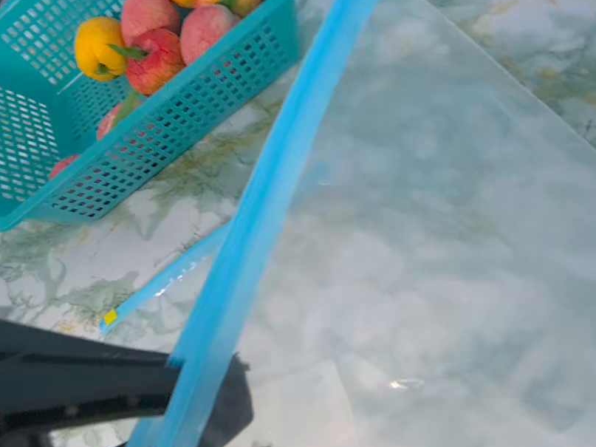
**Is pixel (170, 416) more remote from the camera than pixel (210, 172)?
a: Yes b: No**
b

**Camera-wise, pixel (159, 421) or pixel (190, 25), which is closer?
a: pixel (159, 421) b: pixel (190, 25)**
a

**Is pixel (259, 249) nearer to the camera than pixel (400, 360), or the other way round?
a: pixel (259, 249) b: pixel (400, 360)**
a

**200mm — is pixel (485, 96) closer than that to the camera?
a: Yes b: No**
b

